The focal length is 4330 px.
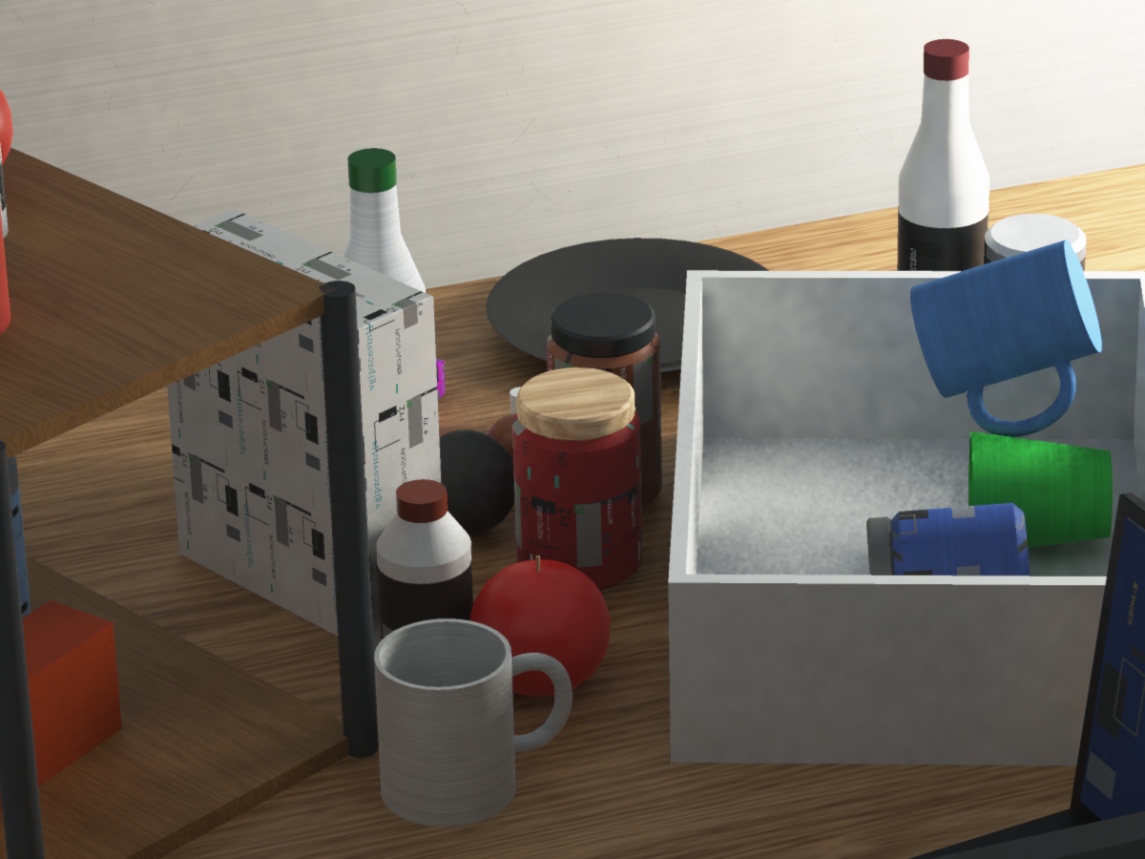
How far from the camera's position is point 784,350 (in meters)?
2.809

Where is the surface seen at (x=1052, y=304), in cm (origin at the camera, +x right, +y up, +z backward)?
(29.4, 7.6, -265.1)

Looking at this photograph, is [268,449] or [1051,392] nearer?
[268,449]

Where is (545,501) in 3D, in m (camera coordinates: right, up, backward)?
(-0.017, -0.044, -2.643)

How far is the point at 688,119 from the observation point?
126.82 inches

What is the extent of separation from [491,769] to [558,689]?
64 mm

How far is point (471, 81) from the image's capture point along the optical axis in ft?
10.321

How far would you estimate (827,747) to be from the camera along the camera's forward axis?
249.1 centimetres

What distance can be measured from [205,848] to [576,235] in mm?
910

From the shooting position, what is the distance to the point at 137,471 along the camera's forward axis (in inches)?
111.18

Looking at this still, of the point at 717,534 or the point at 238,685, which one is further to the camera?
the point at 717,534

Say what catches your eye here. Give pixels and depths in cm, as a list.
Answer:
- bottle (423, 560): 254.6 cm
- cup (1044, 486): 265.5 cm

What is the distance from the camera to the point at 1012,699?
2.469 m

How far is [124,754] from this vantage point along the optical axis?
2.499 metres

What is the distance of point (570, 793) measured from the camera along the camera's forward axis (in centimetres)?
247.4

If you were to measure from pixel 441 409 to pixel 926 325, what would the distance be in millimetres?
379

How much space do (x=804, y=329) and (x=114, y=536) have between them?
18.24 inches

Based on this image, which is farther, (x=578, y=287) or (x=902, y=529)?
(x=578, y=287)
